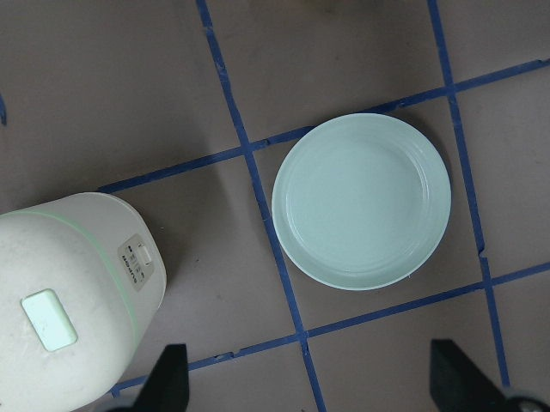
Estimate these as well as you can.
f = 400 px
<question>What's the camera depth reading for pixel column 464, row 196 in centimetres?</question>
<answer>~47.1 cm</answer>
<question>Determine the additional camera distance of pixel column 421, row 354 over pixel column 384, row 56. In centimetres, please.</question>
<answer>~6.7 cm</answer>
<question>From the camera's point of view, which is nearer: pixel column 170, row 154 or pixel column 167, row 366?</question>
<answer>pixel column 167, row 366</answer>
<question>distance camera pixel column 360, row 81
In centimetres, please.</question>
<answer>~44.4 cm</answer>
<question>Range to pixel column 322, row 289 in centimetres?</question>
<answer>~48.7 cm</answer>
